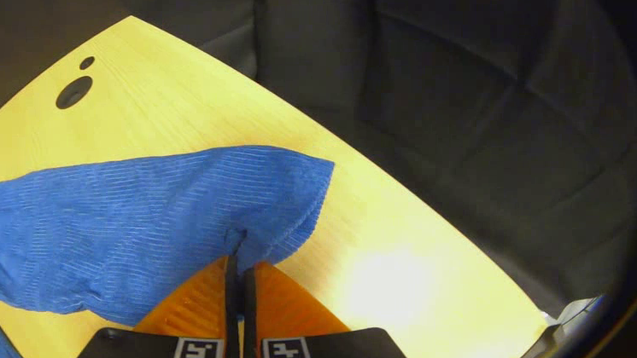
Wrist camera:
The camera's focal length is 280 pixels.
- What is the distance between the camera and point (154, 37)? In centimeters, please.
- 24.1 cm.
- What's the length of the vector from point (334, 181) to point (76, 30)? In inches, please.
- 17.4 in.
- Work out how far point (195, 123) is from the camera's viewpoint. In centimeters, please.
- 18.5 cm.
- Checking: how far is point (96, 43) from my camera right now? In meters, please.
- 0.242 m.
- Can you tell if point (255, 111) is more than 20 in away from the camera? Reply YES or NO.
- NO.
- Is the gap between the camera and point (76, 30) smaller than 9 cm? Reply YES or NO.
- NO.
